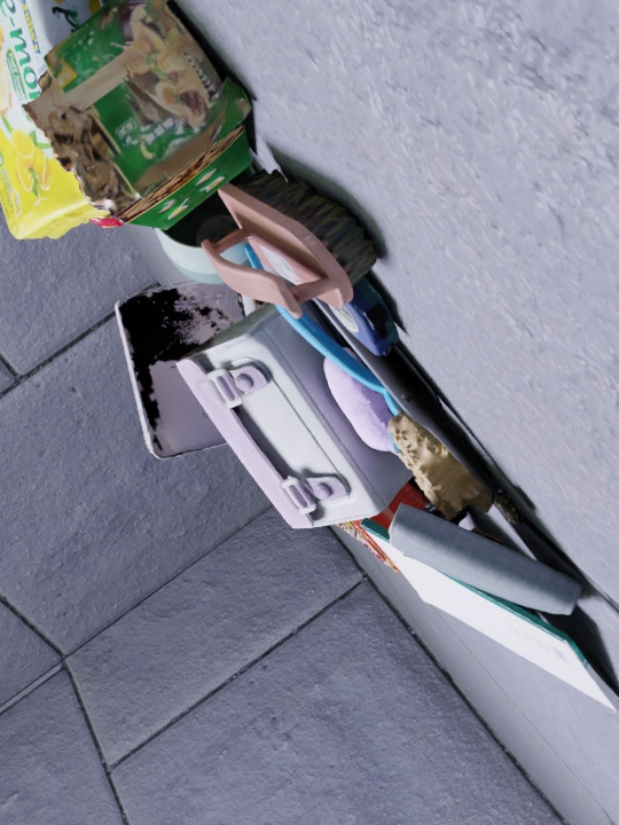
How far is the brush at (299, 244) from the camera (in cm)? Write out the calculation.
Edges: (219, 196), (377, 256)
Physical size parallel to the image plane ≈ 10.2 cm
Apparent size = √((377 - 219)² + (256 - 196)²) = 169 px
Focal length ≈ 1050 px
Depth = focal length · physical size / apparent size = 1050 · 10.2 / 169 = 63.4 cm
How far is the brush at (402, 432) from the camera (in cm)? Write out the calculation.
Edges: (275, 306), (470, 509)
Physical size parallel to the image plane ≈ 20.1 cm
Apparent size = √((470 - 275)² + (509 - 306)²) = 281 px
Depth = focal length · physical size / apparent size = 1050 · 20.1 / 281 = 75.1 cm
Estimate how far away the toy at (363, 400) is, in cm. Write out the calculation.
Edges: (332, 360), (394, 452)
Physical size parallel to the image plane ≈ 9.1 cm
Apparent size = √((394 - 332)² + (452 - 360)²) = 111 px
Depth = focal length · physical size / apparent size = 1050 · 9.1 / 111 = 86.1 cm
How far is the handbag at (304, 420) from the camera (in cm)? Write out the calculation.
Edges: (223, 330), (364, 519)
Physical size parallel to the image plane ≈ 21.1 cm
Apparent size = √((364 - 223)² + (519 - 330)²) = 236 px
Depth = focal length · physical size / apparent size = 1050 · 21.1 / 236 = 93.9 cm
